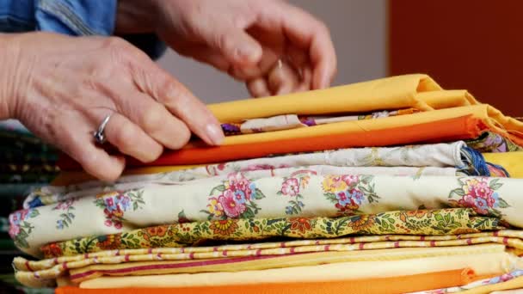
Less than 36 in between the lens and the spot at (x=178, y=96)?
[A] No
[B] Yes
[A] No
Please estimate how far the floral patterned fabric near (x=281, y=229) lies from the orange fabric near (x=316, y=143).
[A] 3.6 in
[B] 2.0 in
[A] 3.6 in
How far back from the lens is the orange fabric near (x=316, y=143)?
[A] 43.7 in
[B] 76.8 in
[A] 43.7 in
